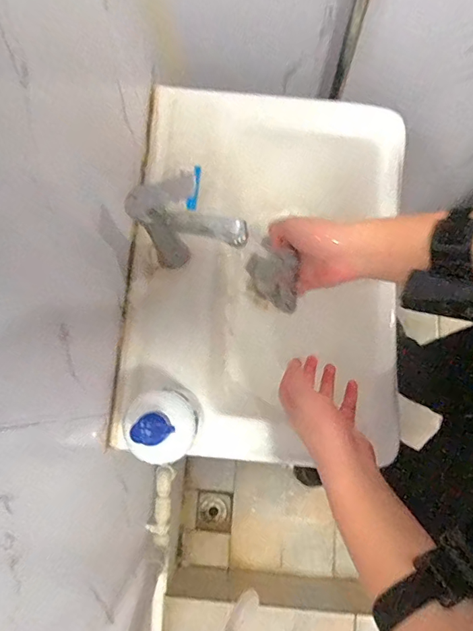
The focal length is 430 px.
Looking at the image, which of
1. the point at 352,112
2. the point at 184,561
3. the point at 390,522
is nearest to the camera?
the point at 390,522

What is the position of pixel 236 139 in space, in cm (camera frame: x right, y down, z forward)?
(0.0, -25.6, 63.3)

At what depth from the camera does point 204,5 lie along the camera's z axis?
0.580 metres

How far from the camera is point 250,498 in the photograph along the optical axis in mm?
1313

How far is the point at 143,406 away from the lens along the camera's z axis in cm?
43.0

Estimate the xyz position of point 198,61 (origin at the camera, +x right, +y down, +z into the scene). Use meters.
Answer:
(-0.056, -0.376, 0.642)

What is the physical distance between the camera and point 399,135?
619 mm

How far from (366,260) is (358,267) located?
1.4 cm

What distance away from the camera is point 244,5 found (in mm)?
579

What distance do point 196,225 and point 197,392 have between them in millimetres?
217

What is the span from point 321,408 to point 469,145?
2.368 ft

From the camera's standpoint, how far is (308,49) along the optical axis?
0.636 metres

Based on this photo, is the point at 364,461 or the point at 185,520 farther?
the point at 185,520

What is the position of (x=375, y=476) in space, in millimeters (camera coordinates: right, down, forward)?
(126, 146, 394)

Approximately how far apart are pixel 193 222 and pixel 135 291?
142 millimetres

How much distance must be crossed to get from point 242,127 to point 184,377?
36.4cm

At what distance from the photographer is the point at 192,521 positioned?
127.8cm

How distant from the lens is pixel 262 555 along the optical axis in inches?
49.51

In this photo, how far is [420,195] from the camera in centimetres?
101.8

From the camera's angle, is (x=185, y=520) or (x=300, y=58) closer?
(x=300, y=58)

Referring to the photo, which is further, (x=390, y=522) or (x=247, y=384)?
(x=247, y=384)

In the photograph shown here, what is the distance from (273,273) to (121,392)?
0.241 meters

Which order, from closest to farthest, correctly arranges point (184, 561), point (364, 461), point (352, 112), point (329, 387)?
point (364, 461) < point (329, 387) < point (352, 112) < point (184, 561)
